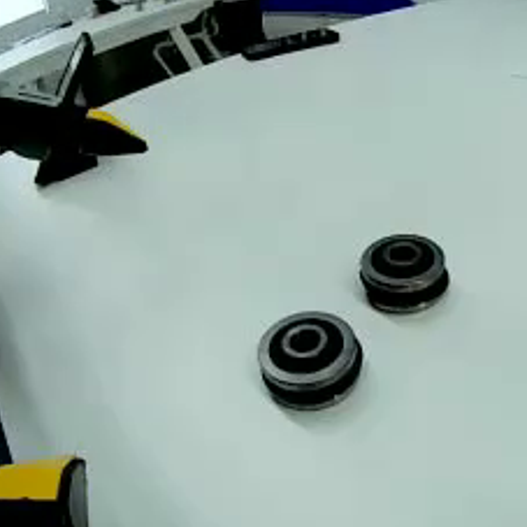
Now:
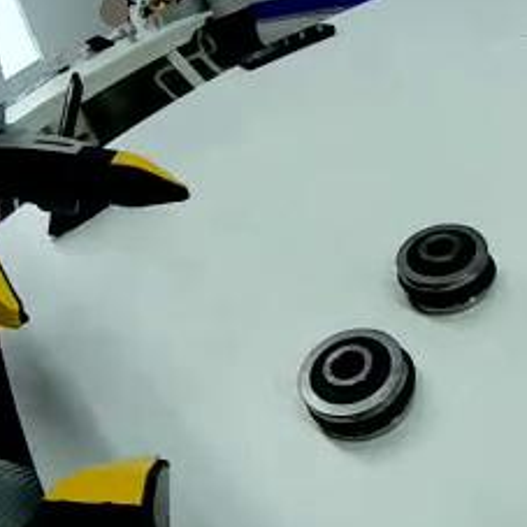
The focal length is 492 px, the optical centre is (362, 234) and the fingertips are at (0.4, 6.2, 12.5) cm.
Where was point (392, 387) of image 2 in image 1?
[342, 365]
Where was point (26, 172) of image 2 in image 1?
[7, 120]
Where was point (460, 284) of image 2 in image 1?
[416, 288]
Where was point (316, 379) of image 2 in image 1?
[275, 349]
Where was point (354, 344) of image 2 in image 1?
[312, 324]
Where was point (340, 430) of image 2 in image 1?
[289, 398]
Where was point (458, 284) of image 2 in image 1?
[414, 288]
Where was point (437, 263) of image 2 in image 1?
[398, 266]
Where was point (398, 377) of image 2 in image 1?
[347, 358]
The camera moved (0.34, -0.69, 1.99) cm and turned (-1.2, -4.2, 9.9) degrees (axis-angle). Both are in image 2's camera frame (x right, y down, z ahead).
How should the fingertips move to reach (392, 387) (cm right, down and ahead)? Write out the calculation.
Match in image 1: (342, 365)
Lens distortion: small
With the camera's turn undone = (342, 365) rotated by (1.2, 4.2, -9.9) degrees = (400, 353)
Disparity in y = 353 − 387 = -34 px
Pixels from centre = 353 − 234 = 119 px
Depth = (focal length × move down − pixels from centre × move ahead) ÷ disparity = (492 × (-0.69) − 119 × 1.99) ÷ (-34) = (-339.48 − 236.81) ÷ (-34) = -576.29 ÷ (-34) = 16.9 cm
Right of the camera ≈ 1.1 cm
Down from the camera ≈ 5.4 cm
Offset = (right, down, depth) − fingertips = (1.1, 5.4, 16.9) − (0.4, 6.2, 12.5) = (0.7, -0.8, 4.4) cm
Is that point where the fingertips would close? no
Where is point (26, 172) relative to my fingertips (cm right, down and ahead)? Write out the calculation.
Match in image 1: (7, 120)
Lens distortion: too large to triangulate
Depth ≈ 20.8 cm
Right of the camera ≈ -17.2 cm
Down from the camera ≈ -3.2 cm
Offset = (right, down, depth) − fingertips = (-17.2, -3.2, 20.8) − (0.4, 6.2, 12.5) = (-17.6, -9.4, 8.3) cm
Is that point where the fingertips would close? no
